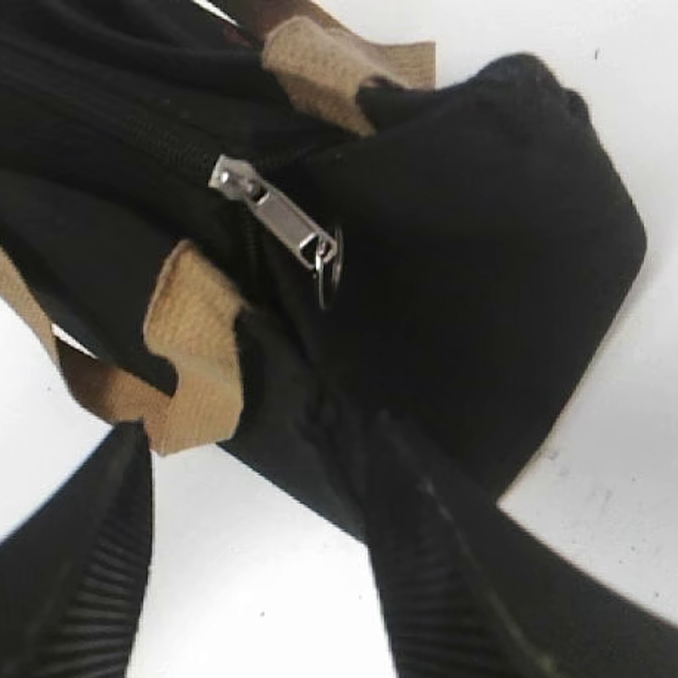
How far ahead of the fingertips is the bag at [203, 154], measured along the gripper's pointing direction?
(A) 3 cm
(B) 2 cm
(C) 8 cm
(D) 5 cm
C
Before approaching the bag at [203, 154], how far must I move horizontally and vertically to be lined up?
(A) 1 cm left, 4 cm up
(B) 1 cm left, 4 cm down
A
